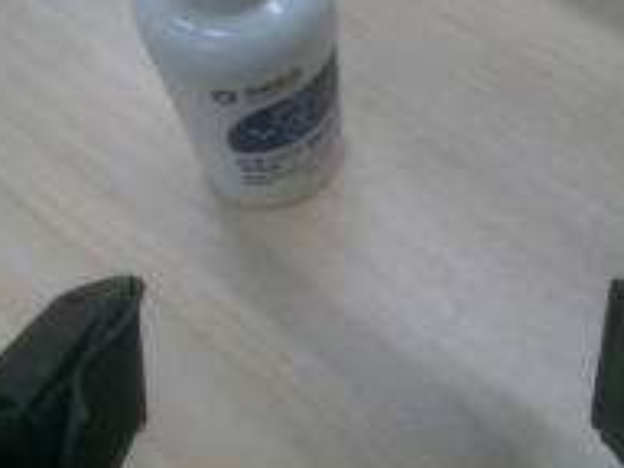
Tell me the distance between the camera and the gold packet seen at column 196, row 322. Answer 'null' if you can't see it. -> null
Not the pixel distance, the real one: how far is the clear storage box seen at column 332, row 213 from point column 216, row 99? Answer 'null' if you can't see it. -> null
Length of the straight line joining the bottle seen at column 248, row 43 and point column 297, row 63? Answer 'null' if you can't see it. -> 0.009 m
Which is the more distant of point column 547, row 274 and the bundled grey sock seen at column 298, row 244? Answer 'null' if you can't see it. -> null
